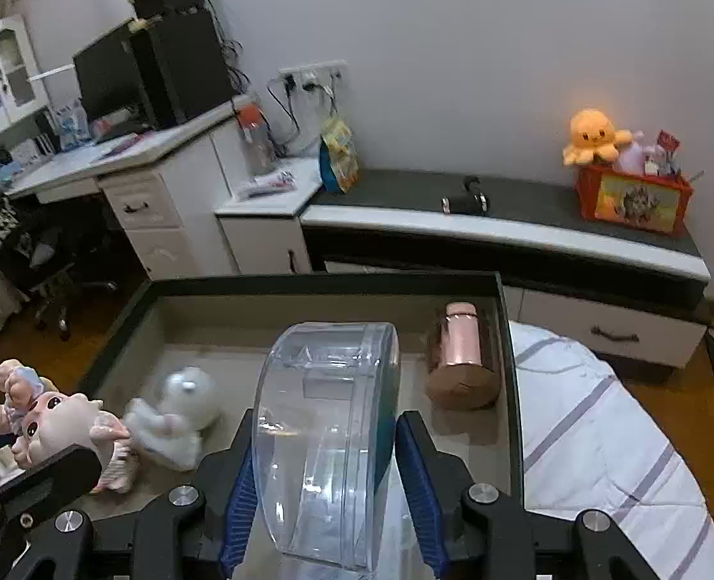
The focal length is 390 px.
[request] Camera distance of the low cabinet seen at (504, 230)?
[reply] 938 mm
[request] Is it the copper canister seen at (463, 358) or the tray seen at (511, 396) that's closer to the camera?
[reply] The tray
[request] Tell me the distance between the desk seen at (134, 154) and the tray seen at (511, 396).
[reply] 1122 mm
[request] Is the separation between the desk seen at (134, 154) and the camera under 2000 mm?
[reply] Yes
